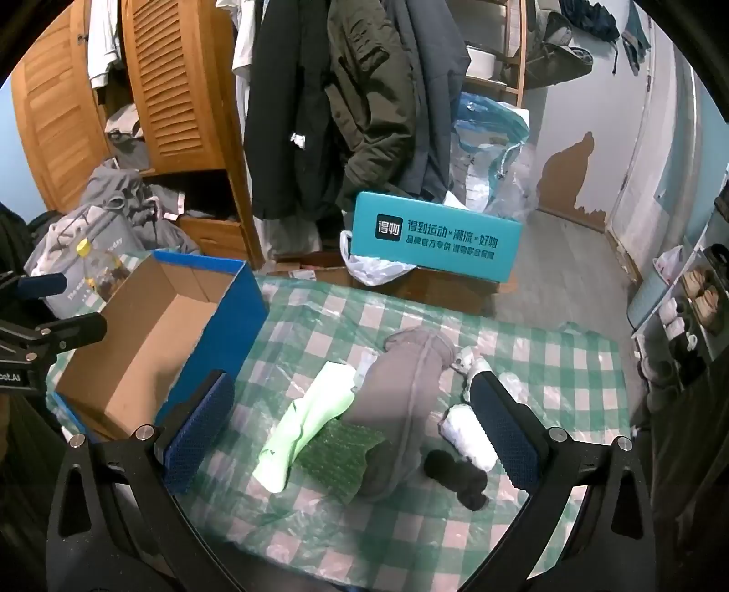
Is the camera closer to the point at x=555, y=171 than to the point at x=189, y=176? Yes or no?
Answer: no
quick q: the point at x=409, y=68 farther from cam than the point at x=365, y=437? Yes or no?
Answer: yes
how far is the point at x=365, y=437 from the point at x=555, y=171 in real life
Tell me briefly.
Answer: Close to 165.2 cm.
